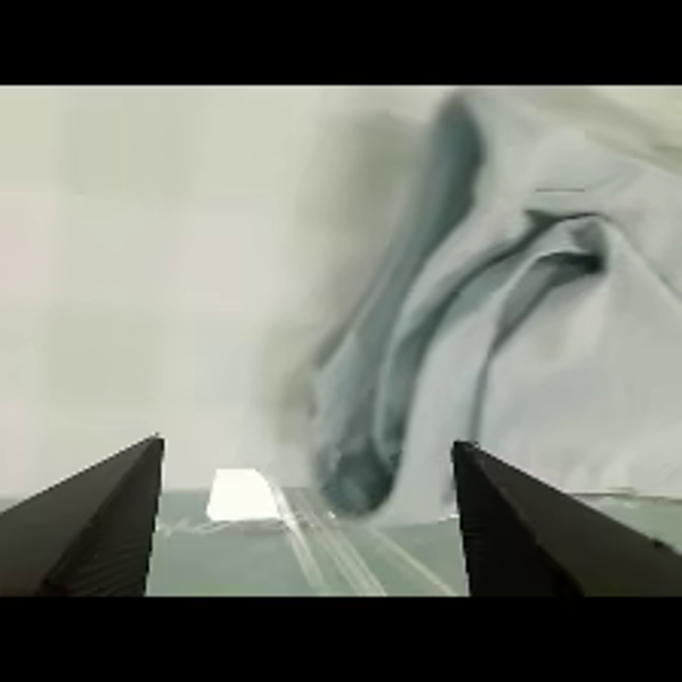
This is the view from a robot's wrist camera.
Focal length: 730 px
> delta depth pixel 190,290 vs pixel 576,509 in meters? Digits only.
0.175
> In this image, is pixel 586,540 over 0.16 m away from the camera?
no
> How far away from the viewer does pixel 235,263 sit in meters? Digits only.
0.266
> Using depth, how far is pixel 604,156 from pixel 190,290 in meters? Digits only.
0.187
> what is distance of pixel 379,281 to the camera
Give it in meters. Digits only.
0.295
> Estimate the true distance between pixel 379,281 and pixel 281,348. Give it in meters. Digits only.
0.048
